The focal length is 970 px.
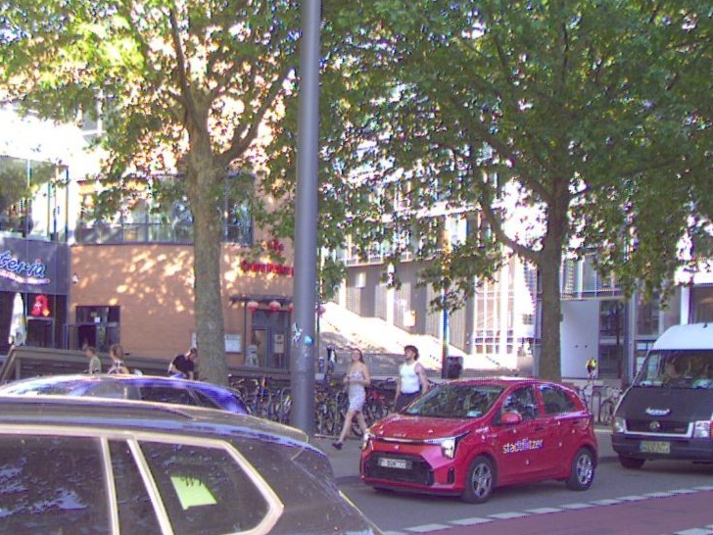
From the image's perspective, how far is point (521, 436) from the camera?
12400 mm

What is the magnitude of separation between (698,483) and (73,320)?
117ft

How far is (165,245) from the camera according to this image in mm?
44556

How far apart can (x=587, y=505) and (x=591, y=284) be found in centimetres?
6446

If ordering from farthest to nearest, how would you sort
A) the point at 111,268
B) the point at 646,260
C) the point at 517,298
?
the point at 517,298 > the point at 111,268 > the point at 646,260

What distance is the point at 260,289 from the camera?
45.6 meters

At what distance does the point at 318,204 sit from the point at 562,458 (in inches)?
304

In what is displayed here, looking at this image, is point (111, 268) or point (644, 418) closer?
point (644, 418)

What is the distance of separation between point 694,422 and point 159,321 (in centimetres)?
3166

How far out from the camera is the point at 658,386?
665 inches

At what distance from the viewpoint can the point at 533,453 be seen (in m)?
12.6

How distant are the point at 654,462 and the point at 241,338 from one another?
96.0 ft

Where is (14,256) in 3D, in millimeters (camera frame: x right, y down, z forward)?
(-15698, -581, 43247)

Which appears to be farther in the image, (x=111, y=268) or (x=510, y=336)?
(x=510, y=336)

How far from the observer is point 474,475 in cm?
1163

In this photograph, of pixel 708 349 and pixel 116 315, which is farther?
pixel 116 315

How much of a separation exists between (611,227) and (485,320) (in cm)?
4214

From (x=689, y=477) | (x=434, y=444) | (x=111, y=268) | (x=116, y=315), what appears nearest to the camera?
(x=434, y=444)

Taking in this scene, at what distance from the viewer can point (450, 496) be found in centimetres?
1178

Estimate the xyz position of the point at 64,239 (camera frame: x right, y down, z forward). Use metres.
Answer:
(-13.93, -1.33, 45.19)

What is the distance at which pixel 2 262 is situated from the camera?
42.8m

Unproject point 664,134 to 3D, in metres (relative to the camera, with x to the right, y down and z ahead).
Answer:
(7.12, -2.92, 24.71)

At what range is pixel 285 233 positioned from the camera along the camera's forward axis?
1791 cm
